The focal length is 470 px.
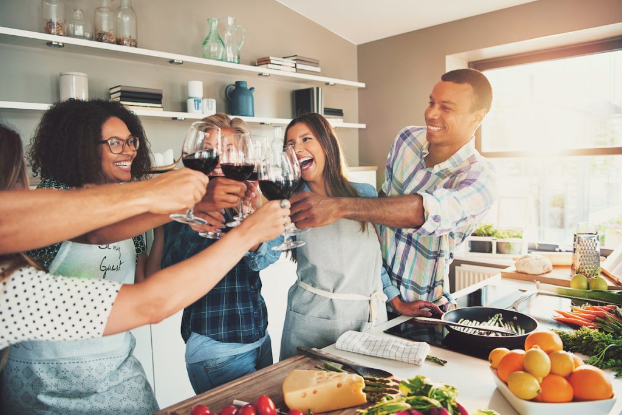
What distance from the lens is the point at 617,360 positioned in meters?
1.29

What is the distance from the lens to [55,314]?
34.3 inches

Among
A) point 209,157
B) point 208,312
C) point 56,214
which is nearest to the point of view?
point 56,214

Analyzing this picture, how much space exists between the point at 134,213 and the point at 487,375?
98cm

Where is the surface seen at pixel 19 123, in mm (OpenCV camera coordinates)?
(-1712, -495, 2758)

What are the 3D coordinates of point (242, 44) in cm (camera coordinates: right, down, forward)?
(-52, -123, 355)

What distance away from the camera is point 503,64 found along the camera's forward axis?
404 cm

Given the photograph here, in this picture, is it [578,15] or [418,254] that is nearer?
[418,254]

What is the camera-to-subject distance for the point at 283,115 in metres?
4.15

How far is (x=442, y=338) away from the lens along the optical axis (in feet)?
4.86

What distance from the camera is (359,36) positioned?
4.52 m

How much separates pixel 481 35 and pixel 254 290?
3.13m

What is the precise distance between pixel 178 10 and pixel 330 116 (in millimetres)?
1522

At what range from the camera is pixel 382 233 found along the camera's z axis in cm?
179

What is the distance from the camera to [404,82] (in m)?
4.32

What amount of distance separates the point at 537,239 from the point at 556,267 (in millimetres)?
1539

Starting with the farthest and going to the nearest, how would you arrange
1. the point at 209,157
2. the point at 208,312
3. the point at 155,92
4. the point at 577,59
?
the point at 577,59
the point at 155,92
the point at 208,312
the point at 209,157

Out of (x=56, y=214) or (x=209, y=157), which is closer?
(x=56, y=214)

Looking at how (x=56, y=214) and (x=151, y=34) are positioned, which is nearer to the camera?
(x=56, y=214)

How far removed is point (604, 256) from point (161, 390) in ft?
10.9

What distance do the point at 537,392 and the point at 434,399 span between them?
26 cm

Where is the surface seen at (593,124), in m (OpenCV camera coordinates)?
(2.19, -0.64, 3.64)

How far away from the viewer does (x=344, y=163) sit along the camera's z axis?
5.91 ft
